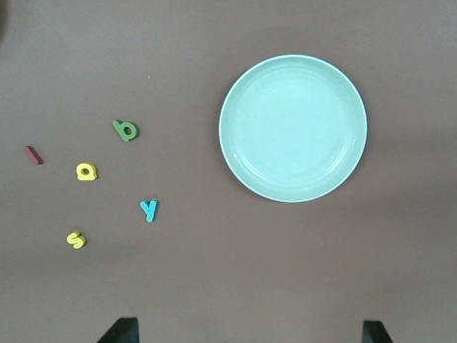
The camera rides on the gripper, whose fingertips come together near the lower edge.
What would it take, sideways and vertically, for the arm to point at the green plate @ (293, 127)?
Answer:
About 1.4 in right and 4.1 in up.
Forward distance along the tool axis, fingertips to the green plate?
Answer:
14.9 in along the approach axis.
